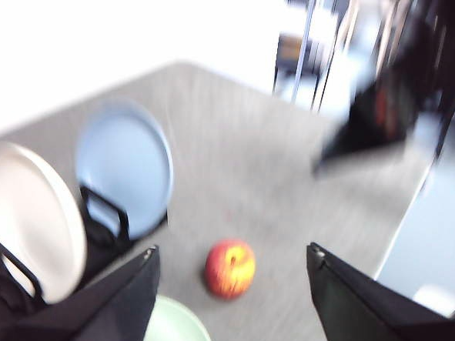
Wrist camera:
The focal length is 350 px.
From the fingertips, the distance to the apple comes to 36.7 centimeters.
